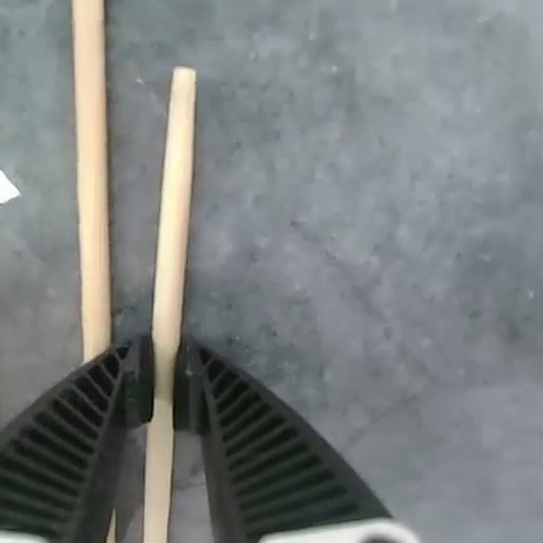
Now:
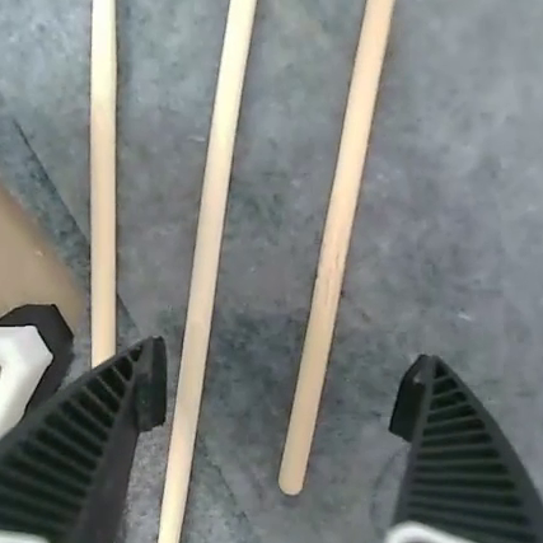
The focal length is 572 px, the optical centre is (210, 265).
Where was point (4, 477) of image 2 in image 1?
on the gripper
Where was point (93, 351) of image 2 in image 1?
out of view
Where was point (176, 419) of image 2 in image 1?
out of view
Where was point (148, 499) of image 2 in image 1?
out of view
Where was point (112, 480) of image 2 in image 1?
on the gripper
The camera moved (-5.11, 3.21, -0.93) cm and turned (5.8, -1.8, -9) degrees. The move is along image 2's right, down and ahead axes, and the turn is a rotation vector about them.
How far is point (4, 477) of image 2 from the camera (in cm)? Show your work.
In image 1: it moves with the camera, so can't triangulate
Depth ≈ 8.7 cm
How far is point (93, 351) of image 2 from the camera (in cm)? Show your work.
In image 1: out of view, so can't triangulate
Depth ≈ 13.9 cm
